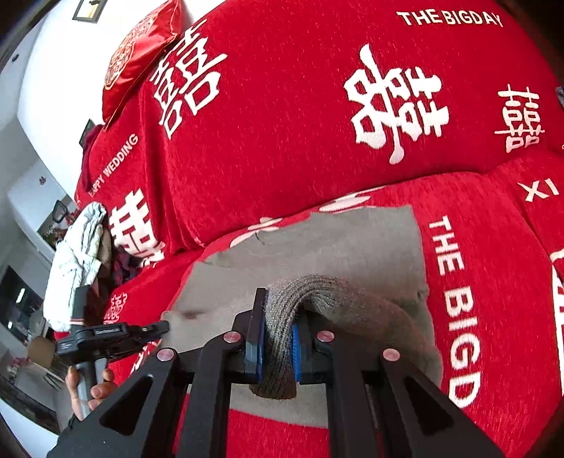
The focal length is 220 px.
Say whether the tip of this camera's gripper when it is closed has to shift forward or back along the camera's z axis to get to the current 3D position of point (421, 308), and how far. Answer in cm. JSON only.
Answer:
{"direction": "forward", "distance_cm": 4.0}

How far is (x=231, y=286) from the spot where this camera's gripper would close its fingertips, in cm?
25.0

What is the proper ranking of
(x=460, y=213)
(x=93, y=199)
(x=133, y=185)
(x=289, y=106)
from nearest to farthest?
(x=460, y=213), (x=289, y=106), (x=133, y=185), (x=93, y=199)

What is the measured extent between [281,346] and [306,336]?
13mm

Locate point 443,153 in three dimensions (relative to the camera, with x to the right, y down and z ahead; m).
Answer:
(0.299, -0.156, 0.277)

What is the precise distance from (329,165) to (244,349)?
350 mm

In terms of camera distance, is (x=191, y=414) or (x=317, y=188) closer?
(x=191, y=414)

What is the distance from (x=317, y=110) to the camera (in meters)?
0.31

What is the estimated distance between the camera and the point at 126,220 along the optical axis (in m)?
0.67

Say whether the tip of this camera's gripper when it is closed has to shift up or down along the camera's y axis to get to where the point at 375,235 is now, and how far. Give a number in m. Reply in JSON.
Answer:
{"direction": "up", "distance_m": 0.043}

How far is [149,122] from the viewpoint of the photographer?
440 millimetres

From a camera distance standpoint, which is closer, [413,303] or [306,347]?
[306,347]

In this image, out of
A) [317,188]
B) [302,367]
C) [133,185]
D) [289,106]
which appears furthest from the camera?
[133,185]

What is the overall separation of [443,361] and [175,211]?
653 mm

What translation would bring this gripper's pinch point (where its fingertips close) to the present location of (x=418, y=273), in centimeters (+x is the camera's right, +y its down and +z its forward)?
(15.4, -0.1, 6.9)

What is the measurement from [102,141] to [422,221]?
3.027 ft

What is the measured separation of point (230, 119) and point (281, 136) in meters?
0.11

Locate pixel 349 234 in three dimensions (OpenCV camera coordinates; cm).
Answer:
(10.9, -0.9, 30.9)

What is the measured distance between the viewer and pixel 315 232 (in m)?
0.36

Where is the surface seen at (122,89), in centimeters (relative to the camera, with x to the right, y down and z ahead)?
(-44.2, -43.5, 38.8)

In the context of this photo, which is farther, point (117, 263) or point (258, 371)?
point (117, 263)

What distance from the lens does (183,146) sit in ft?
1.42

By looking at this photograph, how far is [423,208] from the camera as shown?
0.28m

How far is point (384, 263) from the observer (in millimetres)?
237

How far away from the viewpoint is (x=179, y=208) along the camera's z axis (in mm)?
549

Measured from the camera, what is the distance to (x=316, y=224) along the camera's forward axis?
374 mm

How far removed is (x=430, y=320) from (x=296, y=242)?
25.1 centimetres
